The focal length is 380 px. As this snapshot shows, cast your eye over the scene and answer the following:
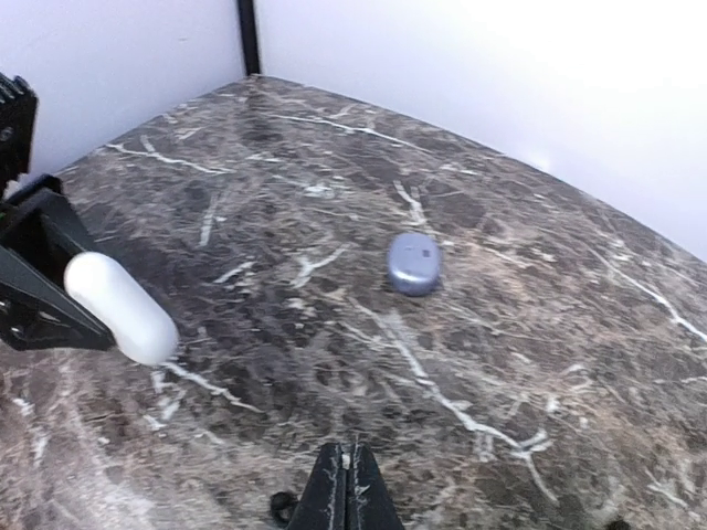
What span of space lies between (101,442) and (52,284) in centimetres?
15.3

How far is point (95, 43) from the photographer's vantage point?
0.468 m

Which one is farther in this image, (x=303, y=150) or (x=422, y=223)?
(x=303, y=150)

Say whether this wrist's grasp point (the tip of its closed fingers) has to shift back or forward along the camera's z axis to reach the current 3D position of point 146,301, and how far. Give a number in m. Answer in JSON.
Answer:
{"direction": "forward", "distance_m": 0.070}

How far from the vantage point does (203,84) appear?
2.284 ft

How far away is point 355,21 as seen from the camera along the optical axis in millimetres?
548

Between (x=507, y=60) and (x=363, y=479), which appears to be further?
(x=507, y=60)

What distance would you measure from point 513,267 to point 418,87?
0.362m

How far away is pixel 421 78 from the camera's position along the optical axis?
1.781ft

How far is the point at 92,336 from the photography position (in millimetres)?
152

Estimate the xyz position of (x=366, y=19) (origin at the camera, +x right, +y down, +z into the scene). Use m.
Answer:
(0.038, -0.406, 0.534)

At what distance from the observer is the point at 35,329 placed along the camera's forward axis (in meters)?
0.155

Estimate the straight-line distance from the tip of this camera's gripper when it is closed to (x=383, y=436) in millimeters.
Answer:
160

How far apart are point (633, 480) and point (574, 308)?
167mm

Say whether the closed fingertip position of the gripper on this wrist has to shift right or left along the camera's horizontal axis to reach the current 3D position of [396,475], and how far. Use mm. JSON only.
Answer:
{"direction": "right", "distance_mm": 34}

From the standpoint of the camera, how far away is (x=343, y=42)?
590 mm

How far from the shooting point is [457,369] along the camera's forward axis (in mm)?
273

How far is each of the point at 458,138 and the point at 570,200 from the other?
185 mm

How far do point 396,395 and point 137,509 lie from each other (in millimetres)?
202

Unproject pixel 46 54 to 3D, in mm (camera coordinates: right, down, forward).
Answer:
(-470, -335, 407)

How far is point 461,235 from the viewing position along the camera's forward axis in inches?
14.69

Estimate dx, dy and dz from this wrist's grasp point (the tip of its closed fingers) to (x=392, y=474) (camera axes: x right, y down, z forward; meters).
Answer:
(0.032, 0.084, 0.127)

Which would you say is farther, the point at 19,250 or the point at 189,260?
the point at 189,260

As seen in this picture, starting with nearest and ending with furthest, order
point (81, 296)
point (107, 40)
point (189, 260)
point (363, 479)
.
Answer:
point (363, 479) → point (81, 296) → point (189, 260) → point (107, 40)

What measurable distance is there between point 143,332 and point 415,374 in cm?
19.2

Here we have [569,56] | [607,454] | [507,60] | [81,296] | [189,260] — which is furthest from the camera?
[507,60]

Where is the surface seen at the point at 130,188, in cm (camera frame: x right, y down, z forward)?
(-27.9, -10.2, 43.8)
